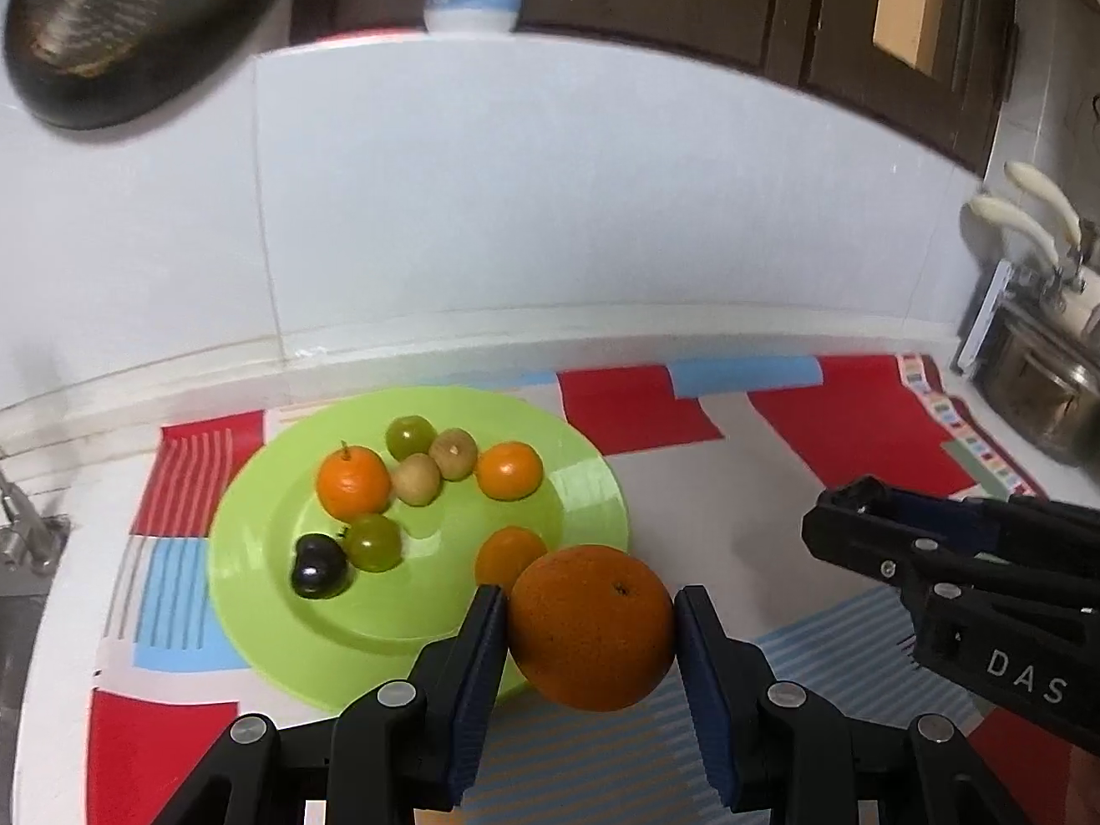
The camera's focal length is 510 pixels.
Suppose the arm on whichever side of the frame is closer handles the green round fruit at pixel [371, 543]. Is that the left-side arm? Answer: yes
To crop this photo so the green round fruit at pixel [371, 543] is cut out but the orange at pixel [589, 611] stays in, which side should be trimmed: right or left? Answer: left
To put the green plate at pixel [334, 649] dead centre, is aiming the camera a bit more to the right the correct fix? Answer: no
